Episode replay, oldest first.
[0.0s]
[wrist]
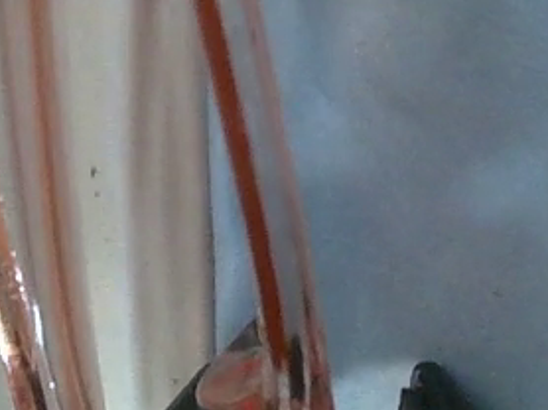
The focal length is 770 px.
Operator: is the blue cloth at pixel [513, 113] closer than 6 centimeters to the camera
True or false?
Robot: false
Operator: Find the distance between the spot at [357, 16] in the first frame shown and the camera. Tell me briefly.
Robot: 9.1 centimeters.
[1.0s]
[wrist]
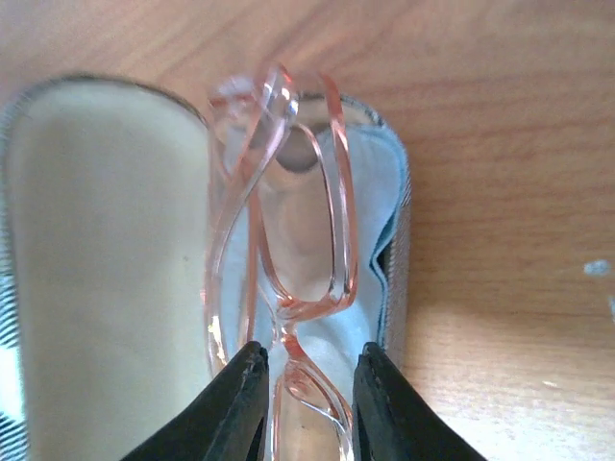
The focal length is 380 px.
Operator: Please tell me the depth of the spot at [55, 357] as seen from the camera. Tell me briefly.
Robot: The spot at [55, 357] sits about 8.8 centimeters away.
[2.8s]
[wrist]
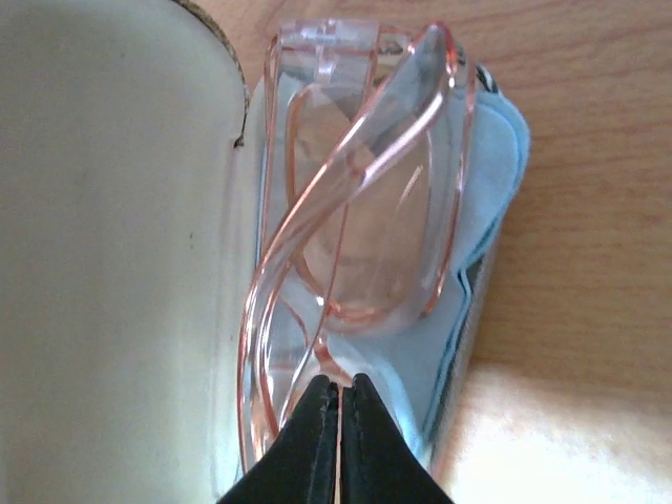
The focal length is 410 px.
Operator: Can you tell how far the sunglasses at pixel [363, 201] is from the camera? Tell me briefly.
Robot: Somewhere near 10.0 centimeters.
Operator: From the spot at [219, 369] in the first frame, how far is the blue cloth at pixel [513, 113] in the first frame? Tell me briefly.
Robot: It's about 4.4 centimeters.
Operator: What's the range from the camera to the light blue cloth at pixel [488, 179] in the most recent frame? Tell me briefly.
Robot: 8.4 centimeters, roughly.
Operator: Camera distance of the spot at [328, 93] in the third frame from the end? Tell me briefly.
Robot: I'd estimate 9.7 centimeters.
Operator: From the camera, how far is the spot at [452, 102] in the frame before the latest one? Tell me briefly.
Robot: It's about 9.8 centimeters away.
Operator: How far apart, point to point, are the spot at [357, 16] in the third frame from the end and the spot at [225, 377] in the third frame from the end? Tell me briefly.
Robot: My estimate is 4.5 centimeters.
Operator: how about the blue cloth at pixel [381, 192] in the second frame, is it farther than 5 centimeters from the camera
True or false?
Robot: true
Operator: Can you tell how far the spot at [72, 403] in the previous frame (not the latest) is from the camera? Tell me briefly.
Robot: Maybe 9.2 centimeters.
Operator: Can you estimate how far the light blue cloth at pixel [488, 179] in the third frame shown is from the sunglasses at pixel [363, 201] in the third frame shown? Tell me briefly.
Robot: Straight line: 2.9 centimeters.
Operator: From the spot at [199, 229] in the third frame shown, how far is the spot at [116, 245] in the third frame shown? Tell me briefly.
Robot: About 2.4 centimeters apart.
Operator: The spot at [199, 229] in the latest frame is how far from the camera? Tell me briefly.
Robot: 11.1 centimeters or so.
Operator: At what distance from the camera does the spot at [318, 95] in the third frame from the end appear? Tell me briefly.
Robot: Around 9.9 centimeters.
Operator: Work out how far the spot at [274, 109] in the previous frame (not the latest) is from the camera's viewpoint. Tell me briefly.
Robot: 11.4 centimeters from the camera.
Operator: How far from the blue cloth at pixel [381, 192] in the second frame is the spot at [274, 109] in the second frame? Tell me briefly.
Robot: It's about 4.2 centimeters.
